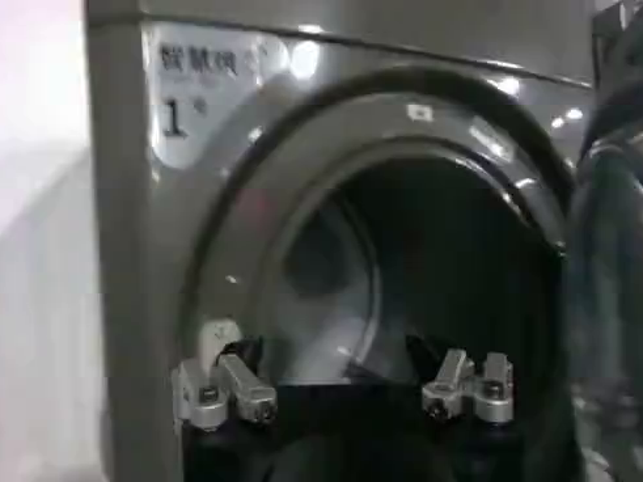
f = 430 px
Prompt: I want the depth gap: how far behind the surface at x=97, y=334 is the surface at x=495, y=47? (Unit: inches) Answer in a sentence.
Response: The additional distance from the camera to the surface at x=495, y=47, beyond the surface at x=97, y=334, is 4.9 in.

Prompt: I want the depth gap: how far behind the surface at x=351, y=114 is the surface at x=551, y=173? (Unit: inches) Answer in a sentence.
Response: The additional distance from the camera to the surface at x=551, y=173, beyond the surface at x=351, y=114, is 5.8 in.

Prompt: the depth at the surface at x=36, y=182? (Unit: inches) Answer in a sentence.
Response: From the viewpoint of this photo, the surface at x=36, y=182 is 15.4 in away.

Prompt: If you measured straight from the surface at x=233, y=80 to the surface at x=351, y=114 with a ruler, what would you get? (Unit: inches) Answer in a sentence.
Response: The vector from the surface at x=233, y=80 to the surface at x=351, y=114 has a length of 4.6 in.

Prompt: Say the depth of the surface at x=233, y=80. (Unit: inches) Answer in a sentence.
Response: The range from the camera to the surface at x=233, y=80 is 15.3 in.

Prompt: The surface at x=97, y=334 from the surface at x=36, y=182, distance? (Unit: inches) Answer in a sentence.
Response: Going straight from the surface at x=97, y=334 to the surface at x=36, y=182 covers 5.9 in.

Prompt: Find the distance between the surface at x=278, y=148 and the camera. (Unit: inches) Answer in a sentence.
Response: Measured from the camera, the surface at x=278, y=148 is 15.7 in away.

